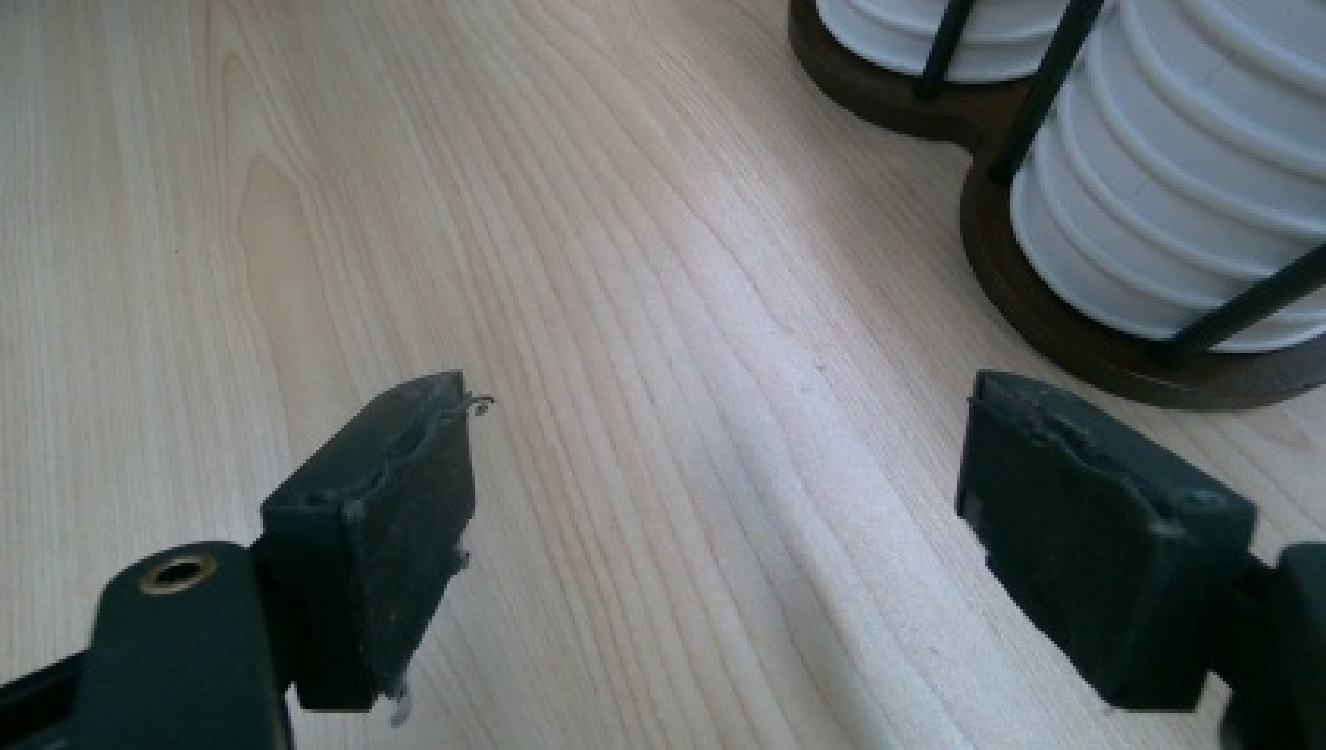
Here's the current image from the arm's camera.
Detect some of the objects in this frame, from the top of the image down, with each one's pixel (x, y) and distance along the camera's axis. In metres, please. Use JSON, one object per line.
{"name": "dark brown wooden holder", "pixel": [977, 120], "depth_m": 0.201}
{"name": "white ribbed ceramic pot", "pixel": [1180, 164], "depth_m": 0.130}

